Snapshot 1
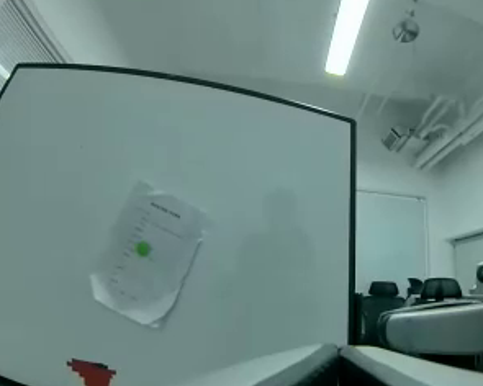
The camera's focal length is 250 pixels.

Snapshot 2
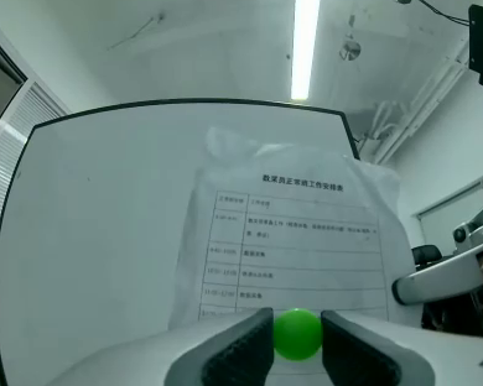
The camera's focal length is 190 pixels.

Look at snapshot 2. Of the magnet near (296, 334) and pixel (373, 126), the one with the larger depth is pixel (373, 126).
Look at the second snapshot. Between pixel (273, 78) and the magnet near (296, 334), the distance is 2.96m.
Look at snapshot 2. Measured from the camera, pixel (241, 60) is 2.33m away.
